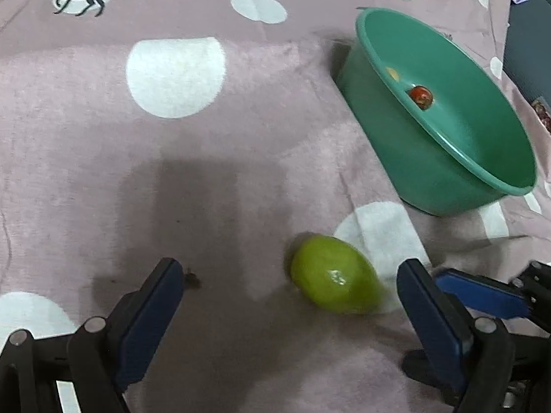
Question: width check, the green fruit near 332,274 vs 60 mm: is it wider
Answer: no

